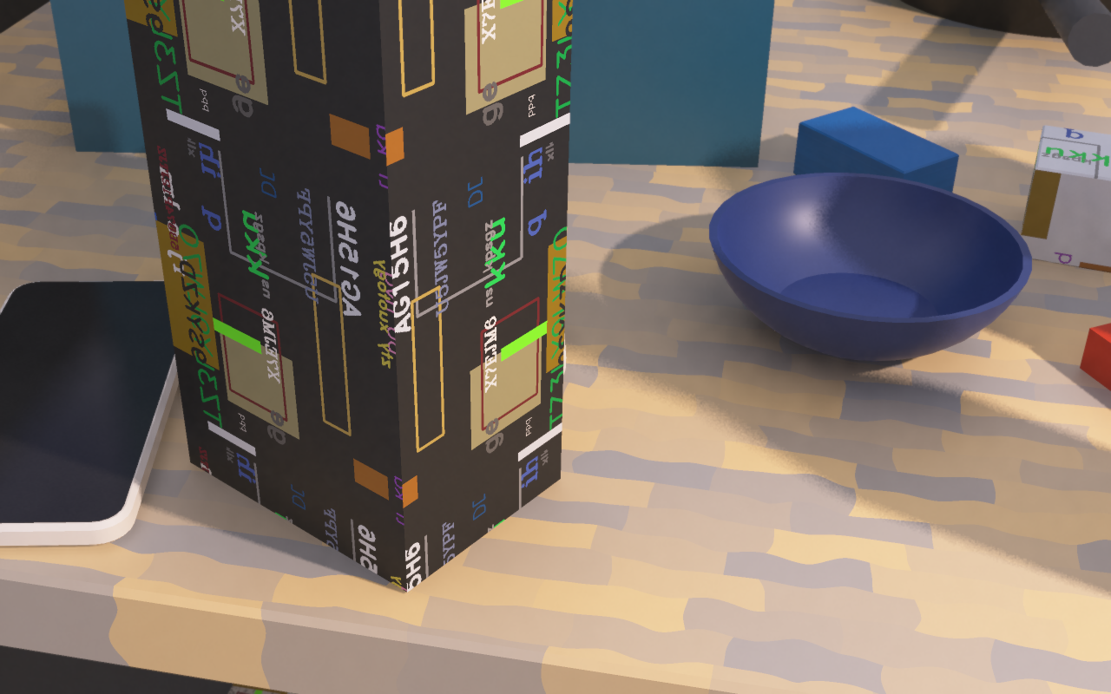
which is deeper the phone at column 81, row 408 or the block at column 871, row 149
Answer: the block
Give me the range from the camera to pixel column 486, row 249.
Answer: 37.1cm
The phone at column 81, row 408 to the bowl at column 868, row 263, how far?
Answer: 28.8cm
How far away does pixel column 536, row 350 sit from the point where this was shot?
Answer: 40.6cm
